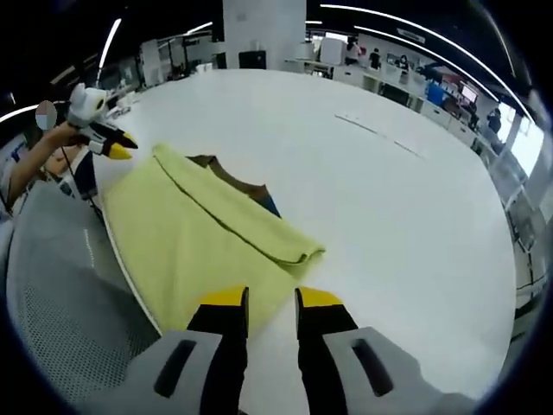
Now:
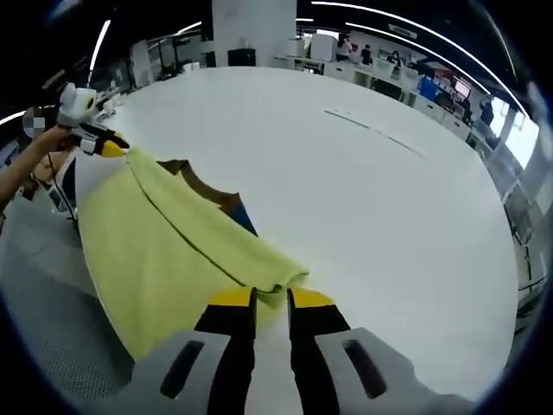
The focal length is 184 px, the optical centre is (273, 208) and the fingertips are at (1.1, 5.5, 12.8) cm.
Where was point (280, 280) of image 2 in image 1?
[304, 252]
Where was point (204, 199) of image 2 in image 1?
[234, 189]
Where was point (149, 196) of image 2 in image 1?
[181, 186]
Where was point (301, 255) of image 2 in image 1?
[318, 236]
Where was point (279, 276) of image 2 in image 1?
[302, 249]
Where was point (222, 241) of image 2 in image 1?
[253, 223]
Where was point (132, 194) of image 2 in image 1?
[162, 185]
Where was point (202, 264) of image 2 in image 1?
[235, 242]
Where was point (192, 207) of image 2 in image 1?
[223, 196]
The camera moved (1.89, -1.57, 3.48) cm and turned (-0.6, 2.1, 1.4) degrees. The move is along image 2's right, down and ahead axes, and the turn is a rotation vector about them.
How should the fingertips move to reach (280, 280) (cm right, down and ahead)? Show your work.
Match in image 1: (304, 252)
Lens distortion: small
Without the rotation = (304, 252) rotated by (0.6, -2.1, -1.4) degrees = (298, 249)
Shift in y = 249 - 280 = -31 px
Pixels from centre = 249 - 208 = 41 px
Depth = (focal length × move down - pixels from centre × move ahead) / shift = (184 × (-1.57) - 41 × 3.48) / (-31) = (-288.88 - 142.68) / (-31) = -431.56 / (-31) = 13.9 cm
Right of the camera ≈ 0.6 cm
Down from the camera ≈ 5.8 cm
From the fingertips = (right, down, depth) - fingertips = (0.6, 5.8, 13.9) - (1.1, 5.5, 12.8) = (-0.5, 0.3, 1.1) cm
Would closing now pinch that exact spot? maybe
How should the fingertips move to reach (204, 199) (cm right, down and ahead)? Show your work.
Match in image 1: (234, 189)
Lens distortion: too large to triangulate
Depth by eye ≈ 19.9 cm
Right of the camera ≈ -7.8 cm
Down from the camera ≈ -1.0 cm
From the fingertips = (right, down, depth) - fingertips = (-7.8, -1.0, 19.9) - (1.1, 5.5, 12.8) = (-8.9, -6.5, 7.1) cm
Would closing now pinch that exact spot? no
